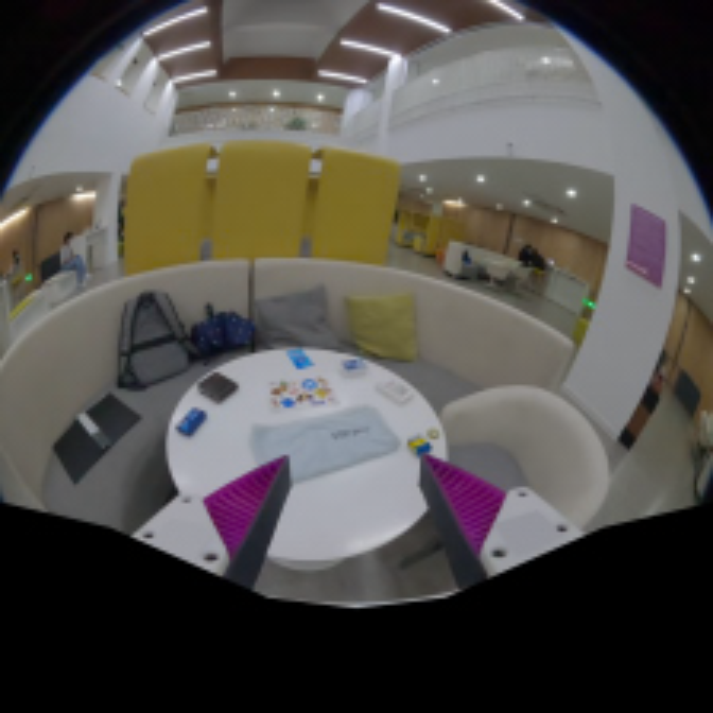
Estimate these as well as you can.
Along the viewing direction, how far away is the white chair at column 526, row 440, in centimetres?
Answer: Approximately 94.7 cm.
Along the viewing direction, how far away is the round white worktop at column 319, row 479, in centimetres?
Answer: Approximately 61.2 cm.
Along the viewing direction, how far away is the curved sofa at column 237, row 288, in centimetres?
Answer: Approximately 149.9 cm.
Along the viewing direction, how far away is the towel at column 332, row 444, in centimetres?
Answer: Approximately 70.3 cm.
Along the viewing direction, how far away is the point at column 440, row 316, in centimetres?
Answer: Approximately 160.1 cm.
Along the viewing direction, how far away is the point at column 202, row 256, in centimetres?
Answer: Approximately 150.1 cm.
